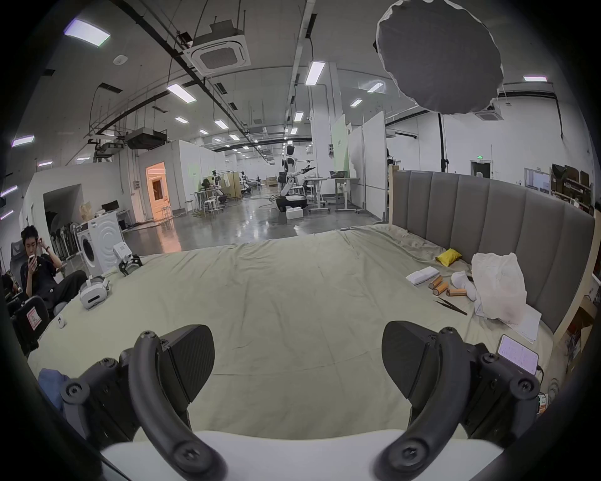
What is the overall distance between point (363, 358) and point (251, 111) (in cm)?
849.4

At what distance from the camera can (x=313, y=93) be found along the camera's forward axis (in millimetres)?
4650

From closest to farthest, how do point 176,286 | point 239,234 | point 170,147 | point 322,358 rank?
point 322,358 < point 176,286 < point 239,234 < point 170,147

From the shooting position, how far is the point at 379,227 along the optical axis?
101.7 centimetres

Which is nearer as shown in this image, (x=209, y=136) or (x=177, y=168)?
(x=177, y=168)

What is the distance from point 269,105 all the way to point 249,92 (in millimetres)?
1061

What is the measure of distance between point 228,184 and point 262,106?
367.4 centimetres

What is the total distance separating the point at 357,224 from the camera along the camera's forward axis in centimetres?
283.8

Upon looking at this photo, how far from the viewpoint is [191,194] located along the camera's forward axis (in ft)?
19.10

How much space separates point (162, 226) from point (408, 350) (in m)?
6.13

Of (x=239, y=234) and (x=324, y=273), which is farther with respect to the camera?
(x=239, y=234)

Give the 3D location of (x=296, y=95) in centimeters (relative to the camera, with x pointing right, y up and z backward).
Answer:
(-16.0, 538.0, -514.9)

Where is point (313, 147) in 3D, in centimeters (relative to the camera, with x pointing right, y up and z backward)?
(42.3, 307.4, -532.5)

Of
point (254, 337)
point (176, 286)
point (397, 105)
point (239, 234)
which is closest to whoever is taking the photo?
point (254, 337)

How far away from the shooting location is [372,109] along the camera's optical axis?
612.8 cm

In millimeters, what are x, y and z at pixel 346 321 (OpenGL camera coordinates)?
(111, -196, -396)

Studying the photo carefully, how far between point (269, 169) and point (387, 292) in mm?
6994

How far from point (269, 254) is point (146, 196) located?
24.754ft

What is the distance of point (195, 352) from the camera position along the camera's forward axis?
7.1cm

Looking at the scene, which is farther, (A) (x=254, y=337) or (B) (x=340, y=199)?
(B) (x=340, y=199)

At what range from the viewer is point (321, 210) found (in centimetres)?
388.7

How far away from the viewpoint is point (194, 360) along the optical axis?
0.07m

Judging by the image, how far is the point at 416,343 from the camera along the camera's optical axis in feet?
0.20
